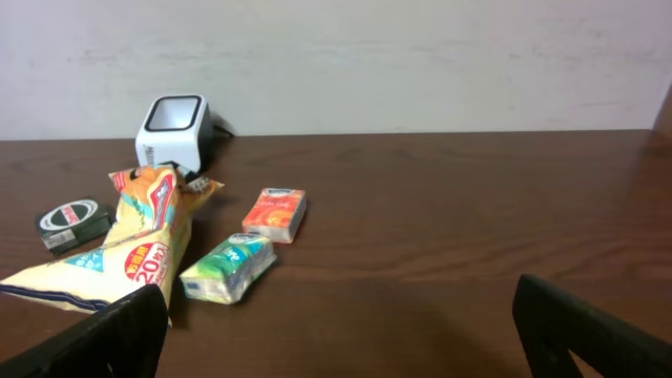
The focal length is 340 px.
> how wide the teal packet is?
~4.6 centimeters
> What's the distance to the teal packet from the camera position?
~28.0 centimeters
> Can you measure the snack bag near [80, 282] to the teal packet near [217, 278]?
~10.1 centimeters
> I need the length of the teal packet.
~8.2 centimeters
